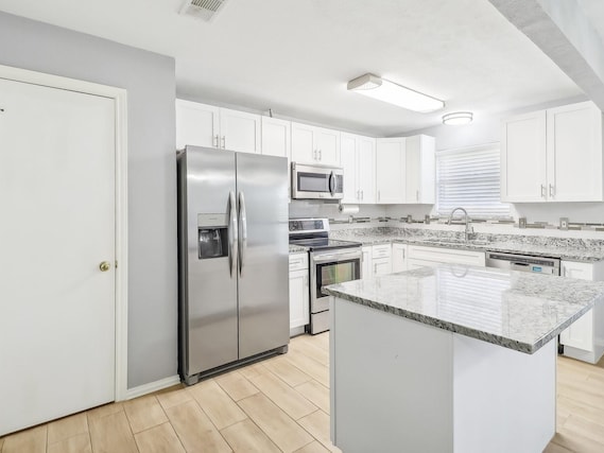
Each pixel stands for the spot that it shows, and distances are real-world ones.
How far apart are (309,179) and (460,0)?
2292mm

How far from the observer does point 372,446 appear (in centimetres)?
155

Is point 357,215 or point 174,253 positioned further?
point 357,215

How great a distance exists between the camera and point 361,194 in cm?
457

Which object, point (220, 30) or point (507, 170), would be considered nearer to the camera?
point (220, 30)

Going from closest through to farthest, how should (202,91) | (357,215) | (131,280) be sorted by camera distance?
(131,280), (202,91), (357,215)

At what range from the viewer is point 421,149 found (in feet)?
14.8

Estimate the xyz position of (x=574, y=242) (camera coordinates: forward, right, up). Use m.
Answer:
(3.50, 2.75, -0.16)

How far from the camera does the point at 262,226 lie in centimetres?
300

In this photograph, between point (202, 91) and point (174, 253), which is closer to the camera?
point (174, 253)

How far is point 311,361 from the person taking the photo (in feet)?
10.0

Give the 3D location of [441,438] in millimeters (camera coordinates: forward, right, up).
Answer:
(1275, 510, -778)

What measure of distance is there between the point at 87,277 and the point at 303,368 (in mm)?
1765

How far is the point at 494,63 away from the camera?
271 centimetres

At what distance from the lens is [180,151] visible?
283cm

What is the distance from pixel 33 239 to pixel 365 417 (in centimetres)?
215

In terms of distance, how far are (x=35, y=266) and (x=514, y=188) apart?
4176 millimetres

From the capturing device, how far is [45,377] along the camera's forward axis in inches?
86.1

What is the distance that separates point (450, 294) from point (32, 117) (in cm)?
255

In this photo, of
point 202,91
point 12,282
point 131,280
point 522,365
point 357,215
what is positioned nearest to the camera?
point 522,365

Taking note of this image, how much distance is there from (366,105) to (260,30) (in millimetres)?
1857

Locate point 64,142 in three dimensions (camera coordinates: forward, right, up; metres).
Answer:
(2.22, -1.50, 0.53)

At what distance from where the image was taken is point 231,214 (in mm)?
2792
